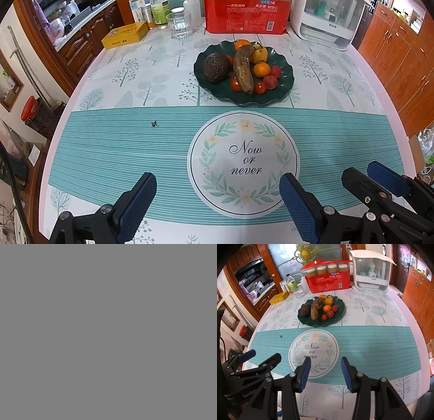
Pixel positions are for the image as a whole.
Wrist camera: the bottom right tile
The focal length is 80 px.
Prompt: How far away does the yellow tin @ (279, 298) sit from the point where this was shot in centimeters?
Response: 58.4

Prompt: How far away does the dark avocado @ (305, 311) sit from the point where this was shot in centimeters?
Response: 37.2

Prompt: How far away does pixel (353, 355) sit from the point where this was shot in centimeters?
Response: 27.1

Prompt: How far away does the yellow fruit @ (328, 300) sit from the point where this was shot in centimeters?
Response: 38.9

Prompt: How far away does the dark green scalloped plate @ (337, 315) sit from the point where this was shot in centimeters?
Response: 36.7

